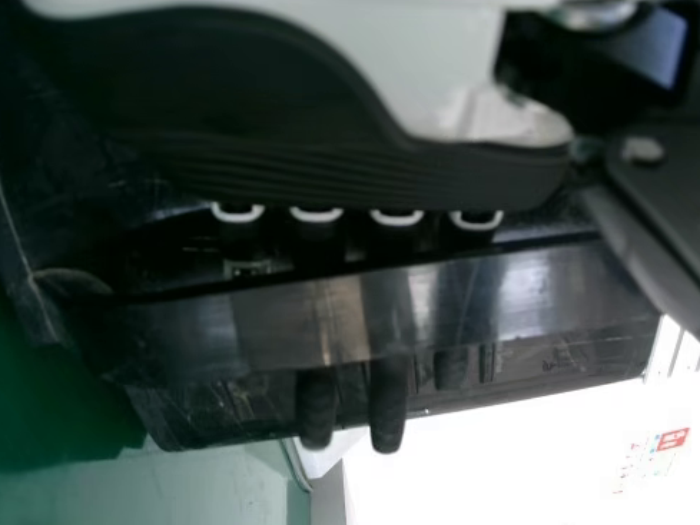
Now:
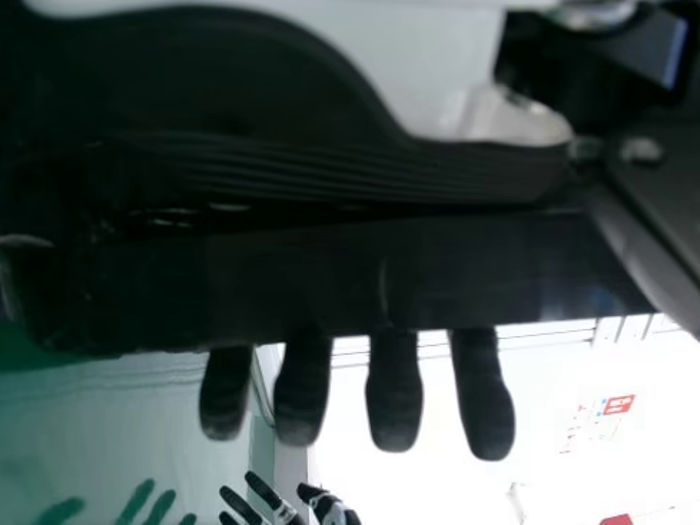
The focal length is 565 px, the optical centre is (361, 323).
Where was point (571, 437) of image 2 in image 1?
[624, 476]
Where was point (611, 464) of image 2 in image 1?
[667, 501]
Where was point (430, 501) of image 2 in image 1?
out of view
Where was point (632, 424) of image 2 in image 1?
[686, 458]
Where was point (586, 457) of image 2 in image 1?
[640, 496]
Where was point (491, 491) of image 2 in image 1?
out of view
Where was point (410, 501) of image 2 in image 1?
out of view
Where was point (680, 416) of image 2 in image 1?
out of view
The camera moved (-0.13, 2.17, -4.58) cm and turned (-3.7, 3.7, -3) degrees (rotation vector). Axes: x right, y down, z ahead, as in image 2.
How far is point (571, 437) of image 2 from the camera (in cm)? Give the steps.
In image 1: (624, 476)
Lens distortion: too large to triangulate
Depth ~ 103.0 cm
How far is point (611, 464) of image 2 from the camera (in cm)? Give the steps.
In image 1: (667, 501)
Lens distortion: too large to triangulate
Depth ~ 110.2 cm
